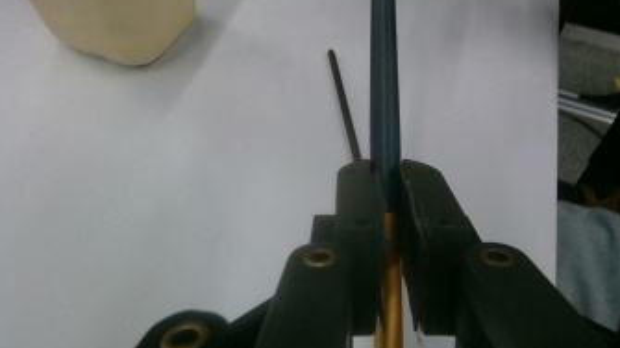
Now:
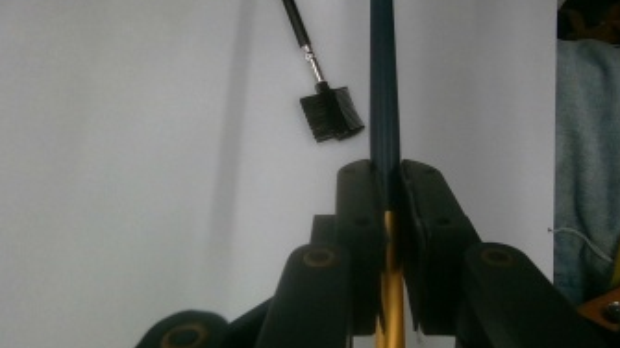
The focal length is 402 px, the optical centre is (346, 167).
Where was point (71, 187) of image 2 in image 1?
[166, 242]
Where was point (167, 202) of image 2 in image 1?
[233, 266]
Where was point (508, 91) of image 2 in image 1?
[516, 227]
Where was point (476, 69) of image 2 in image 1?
[490, 206]
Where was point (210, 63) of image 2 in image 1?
[286, 171]
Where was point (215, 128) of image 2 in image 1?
[281, 217]
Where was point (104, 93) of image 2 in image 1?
[208, 179]
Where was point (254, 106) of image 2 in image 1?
[313, 206]
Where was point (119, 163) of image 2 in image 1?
[205, 231]
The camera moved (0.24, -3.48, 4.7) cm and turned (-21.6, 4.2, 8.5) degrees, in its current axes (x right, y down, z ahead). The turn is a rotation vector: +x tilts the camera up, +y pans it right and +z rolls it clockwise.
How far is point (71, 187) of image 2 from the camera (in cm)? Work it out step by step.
Match in image 1: (166, 242)
Lens distortion: small
Corrected for the turn = (166, 242) rotated by (21.6, -4.2, -8.5) degrees = (134, 118)
Disparity in y = 118 − 187 = -69 px
Pixels from centre = 118 − 167 = -49 px
Depth = (focal length × move down − pixels from centre × move ahead) ÷ disparity = (402 × (-3.48) − (-49) × 4.7) ÷ (-69) = (-1398.96 − (-230.3)) ÷ (-69) = -1168.66 ÷ (-69) = 16.9 cm
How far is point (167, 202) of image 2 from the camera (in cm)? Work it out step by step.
Match in image 1: (233, 266)
Lens distortion: small
Corrected for the turn = (233, 266) rotated by (21.6, -4.2, -8.5) degrees = (209, 131)
Disparity in y = 131 − 202 = -71 px
Pixels from centre = 131 − 167 = -36 px
Depth = (focal length × move down − pixels from centre × move ahead) ÷ disparity = (402 × (-3.48) − (-36) × 4.7) ÷ (-71) = (-1398.96 − (-169.2)) ÷ (-71) = -1229.76 ÷ (-71) = 17.3 cm
